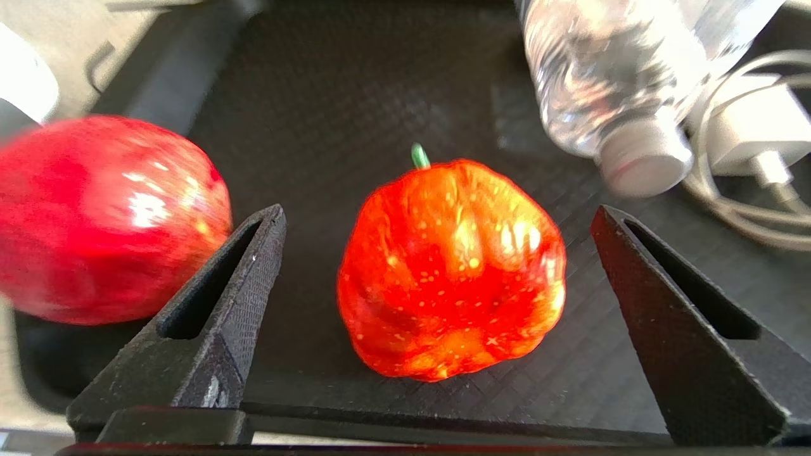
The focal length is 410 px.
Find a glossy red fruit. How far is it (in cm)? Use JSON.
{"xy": [108, 218], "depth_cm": 13.9}
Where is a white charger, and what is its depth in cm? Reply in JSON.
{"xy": [754, 135], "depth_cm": 18.1}
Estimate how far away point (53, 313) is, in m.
0.15
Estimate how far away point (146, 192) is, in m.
0.14
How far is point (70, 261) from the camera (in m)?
0.14
